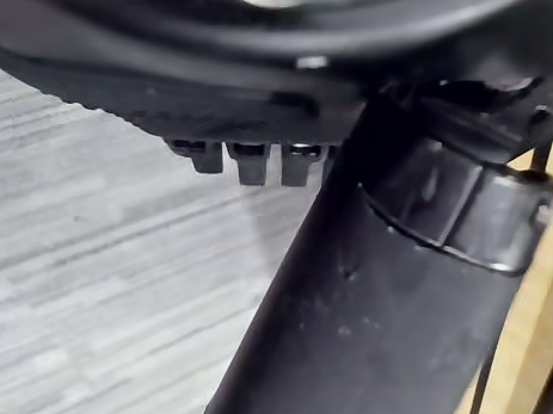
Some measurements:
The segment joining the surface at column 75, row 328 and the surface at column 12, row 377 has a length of 172 mm.
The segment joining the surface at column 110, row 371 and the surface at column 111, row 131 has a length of 591 mm.
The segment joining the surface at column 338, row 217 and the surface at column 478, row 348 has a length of 36 mm.
